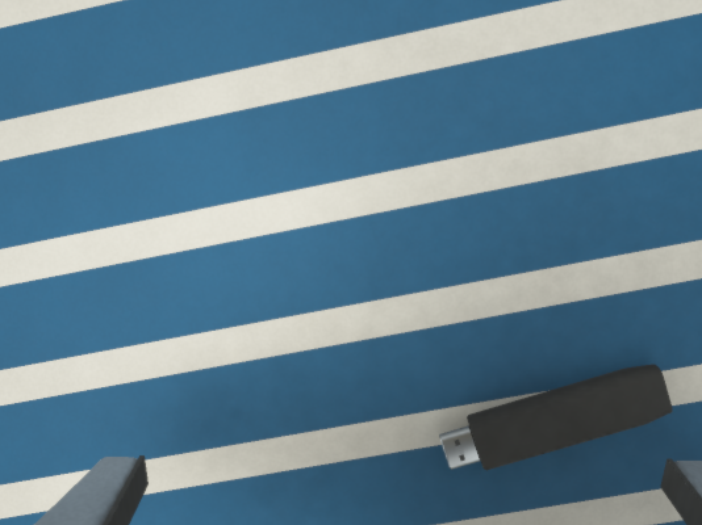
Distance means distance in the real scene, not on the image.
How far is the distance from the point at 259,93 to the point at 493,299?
0.221 ft

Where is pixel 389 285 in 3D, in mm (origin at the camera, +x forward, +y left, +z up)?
(128, -9, -5)

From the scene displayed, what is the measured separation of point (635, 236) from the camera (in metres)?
0.124

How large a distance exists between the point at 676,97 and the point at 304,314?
3.57 inches

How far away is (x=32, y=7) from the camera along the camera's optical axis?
0.124 m

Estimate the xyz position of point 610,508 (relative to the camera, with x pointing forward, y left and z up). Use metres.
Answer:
(0.131, -0.059, -0.056)

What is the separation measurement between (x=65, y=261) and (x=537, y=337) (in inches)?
4.18

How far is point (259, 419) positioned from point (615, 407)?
7.8cm

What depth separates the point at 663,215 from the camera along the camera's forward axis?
12.3 centimetres

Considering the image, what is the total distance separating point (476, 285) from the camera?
12.7cm

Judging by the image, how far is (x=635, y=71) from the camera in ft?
0.392

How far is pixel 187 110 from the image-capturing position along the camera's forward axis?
125 millimetres

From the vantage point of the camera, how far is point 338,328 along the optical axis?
13.0cm

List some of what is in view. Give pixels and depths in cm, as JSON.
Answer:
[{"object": "plug", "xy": [559, 418], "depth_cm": 12.4}]

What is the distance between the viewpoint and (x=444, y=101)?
0.401 ft
